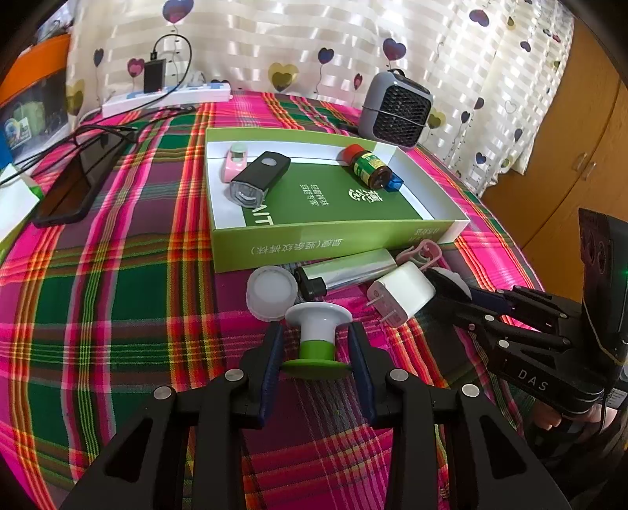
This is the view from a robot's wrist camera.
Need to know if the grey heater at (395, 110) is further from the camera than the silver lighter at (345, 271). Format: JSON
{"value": true}
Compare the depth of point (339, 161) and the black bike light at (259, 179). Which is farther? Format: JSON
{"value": "point (339, 161)"}
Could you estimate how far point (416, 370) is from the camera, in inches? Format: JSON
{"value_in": 5.2}
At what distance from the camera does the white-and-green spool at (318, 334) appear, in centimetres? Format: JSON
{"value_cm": 10.8}
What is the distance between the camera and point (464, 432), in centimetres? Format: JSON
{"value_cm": 4.8}
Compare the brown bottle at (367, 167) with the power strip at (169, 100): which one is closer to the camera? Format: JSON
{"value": "brown bottle"}
